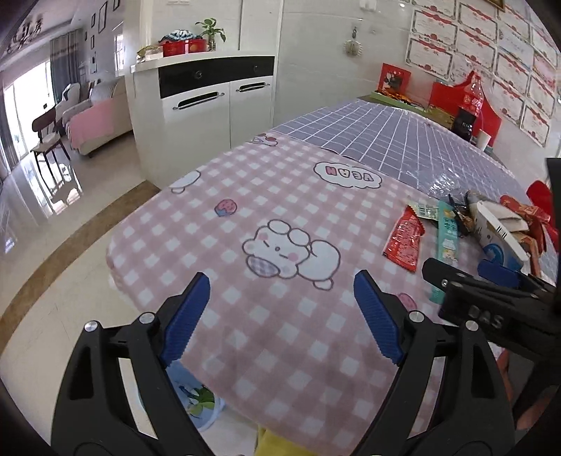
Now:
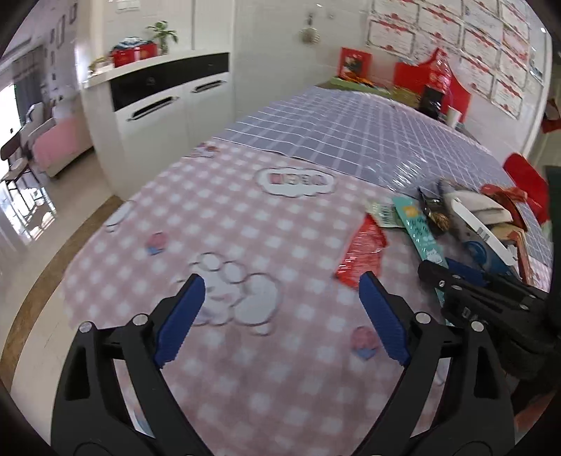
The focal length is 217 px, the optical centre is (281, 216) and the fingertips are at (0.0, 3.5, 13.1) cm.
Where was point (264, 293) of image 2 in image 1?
[327, 256]
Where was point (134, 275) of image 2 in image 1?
[202, 232]
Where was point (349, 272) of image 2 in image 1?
[394, 251]
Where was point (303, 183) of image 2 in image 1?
[354, 177]
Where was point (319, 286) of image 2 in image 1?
[371, 257]
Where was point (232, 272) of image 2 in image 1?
[298, 237]
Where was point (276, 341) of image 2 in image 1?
[336, 296]
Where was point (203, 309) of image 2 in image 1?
[272, 264]
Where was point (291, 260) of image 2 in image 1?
[348, 234]
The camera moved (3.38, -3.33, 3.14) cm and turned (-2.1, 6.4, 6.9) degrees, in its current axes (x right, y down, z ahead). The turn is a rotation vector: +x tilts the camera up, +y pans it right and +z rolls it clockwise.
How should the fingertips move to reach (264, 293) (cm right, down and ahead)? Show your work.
Match in image 1: (327, 256)
Lens distortion: small
Corrected for the turn = (327, 256) rotated by (2.1, -6.4, -6.9) degrees = (306, 243)
Parallax in y = 243 - 293 = -50 px
Pixels from centre = 243 - 216 = 27 px
Depth = (focal length * move down - pixels from centre * move ahead) / parallax = (217 * (-3.33) - 27 * 3.14) / (-50) = (-722.61 - 84.78) / (-50) = -807.39 / (-50) = 16.1 cm
Right of the camera ~ -1.3 cm
Down from the camera ~ 6.0 cm
From the fingertips = (right, down, depth) - fingertips = (-1.3, 6.0, 16.1) - (0.0, 3.5, 13.1) = (-1.3, 2.5, 3.0) cm
Between the fingers? no
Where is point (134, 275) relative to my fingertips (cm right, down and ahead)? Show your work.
Match in image 1: (202, 232)
Lens distortion: too large to triangulate
Estimated depth ~ 14.7 cm
Right of the camera ~ -12.4 cm
Down from the camera ~ 5.0 cm
From the fingertips = (right, down, depth) - fingertips = (-12.4, 5.0, 14.7) - (0.0, 3.5, 13.1) = (-12.4, 1.5, 1.6) cm
Between the fingers? no
